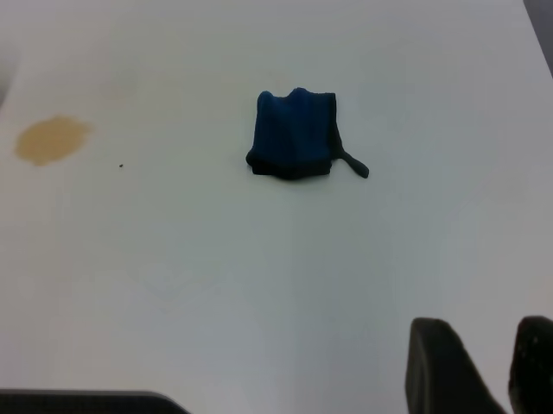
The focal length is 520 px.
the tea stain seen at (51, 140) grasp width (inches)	3.4
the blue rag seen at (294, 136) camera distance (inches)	23.3
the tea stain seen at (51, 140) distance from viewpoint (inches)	23.9
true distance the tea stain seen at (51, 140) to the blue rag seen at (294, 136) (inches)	11.0
